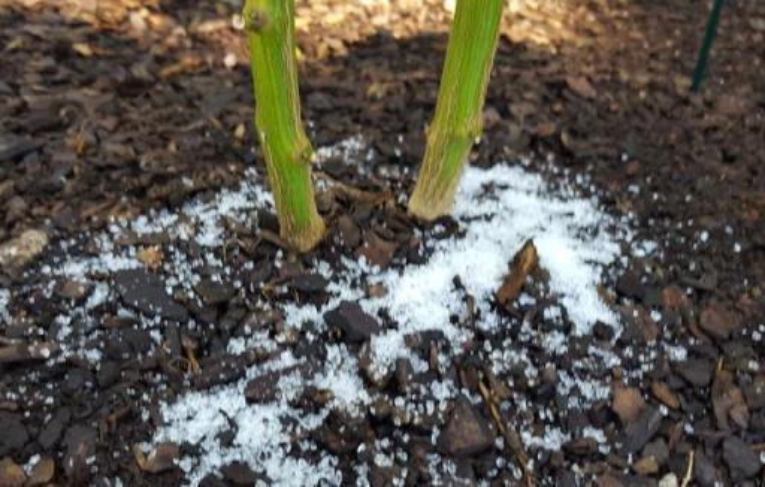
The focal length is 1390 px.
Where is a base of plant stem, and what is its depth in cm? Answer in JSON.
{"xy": [431, 205], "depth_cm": 59.8}
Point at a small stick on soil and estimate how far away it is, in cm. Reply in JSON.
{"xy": [517, 274], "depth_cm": 57.3}
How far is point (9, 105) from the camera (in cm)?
65.6
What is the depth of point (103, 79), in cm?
68.5
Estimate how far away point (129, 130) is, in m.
0.648
